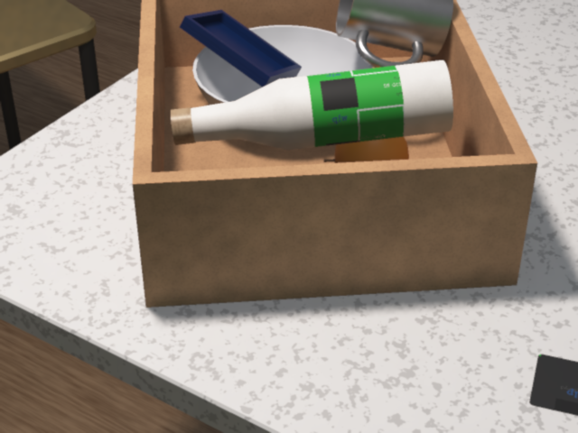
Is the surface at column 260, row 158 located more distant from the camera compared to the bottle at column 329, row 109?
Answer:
Yep
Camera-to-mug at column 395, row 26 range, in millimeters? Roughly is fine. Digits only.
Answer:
959
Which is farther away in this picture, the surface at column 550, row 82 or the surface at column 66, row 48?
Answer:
surface at column 66, row 48
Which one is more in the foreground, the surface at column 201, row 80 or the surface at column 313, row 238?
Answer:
surface at column 313, row 238
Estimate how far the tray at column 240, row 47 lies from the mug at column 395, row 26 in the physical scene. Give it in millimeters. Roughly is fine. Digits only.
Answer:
170
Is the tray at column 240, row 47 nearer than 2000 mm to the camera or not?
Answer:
Yep
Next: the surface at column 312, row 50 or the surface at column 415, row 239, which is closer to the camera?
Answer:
surface at column 415, row 239
